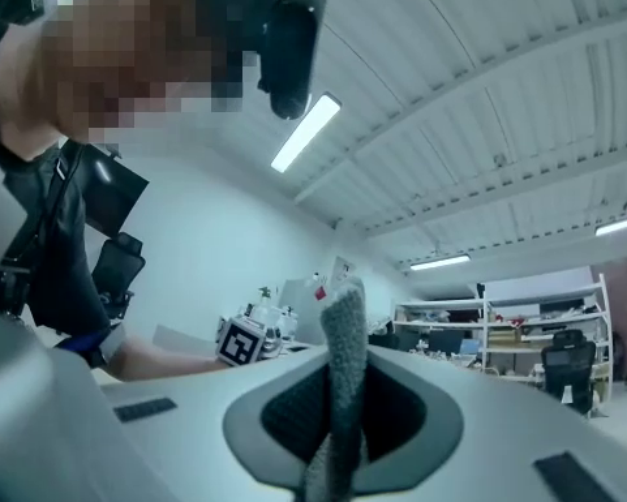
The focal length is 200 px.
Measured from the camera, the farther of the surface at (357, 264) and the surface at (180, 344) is the surface at (357, 264).
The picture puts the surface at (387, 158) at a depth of 2.3 metres.
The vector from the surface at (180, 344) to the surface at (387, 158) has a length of 2.7 metres.
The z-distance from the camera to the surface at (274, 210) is 3.2 metres.
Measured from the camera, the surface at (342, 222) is 3.8 metres away.
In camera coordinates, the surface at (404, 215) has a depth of 3.2 metres.
